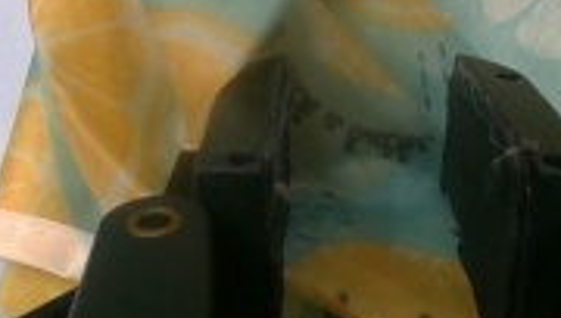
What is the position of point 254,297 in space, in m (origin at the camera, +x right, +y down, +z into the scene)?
(-0.003, 0.014, 0.071)

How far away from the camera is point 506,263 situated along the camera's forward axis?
71 millimetres

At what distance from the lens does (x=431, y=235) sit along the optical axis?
91 mm

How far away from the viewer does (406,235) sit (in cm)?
9.0

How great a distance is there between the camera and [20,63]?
0.127 m

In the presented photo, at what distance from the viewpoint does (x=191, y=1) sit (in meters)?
0.080

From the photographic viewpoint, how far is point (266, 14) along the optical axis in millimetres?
79

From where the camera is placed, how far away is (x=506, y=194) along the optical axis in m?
0.072

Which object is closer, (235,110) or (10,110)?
(235,110)

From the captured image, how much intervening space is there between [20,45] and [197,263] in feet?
0.279

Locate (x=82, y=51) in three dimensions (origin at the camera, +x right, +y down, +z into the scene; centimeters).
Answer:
(-2.5, -1.4, 8.4)

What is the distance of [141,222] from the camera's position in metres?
0.068

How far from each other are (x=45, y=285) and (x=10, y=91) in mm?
46

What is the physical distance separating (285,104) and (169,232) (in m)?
0.023

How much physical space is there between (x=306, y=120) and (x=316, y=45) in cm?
1.1

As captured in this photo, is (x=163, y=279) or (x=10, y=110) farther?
(x=10, y=110)

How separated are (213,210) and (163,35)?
24 mm

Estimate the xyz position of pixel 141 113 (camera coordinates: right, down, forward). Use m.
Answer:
(-0.017, -0.006, 0.086)

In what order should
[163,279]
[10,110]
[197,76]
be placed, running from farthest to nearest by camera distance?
[10,110] > [197,76] > [163,279]

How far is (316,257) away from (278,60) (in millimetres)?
25

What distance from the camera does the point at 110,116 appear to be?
0.280 ft

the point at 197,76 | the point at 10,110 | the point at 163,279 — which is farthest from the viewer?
the point at 10,110

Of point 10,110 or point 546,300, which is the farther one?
point 10,110
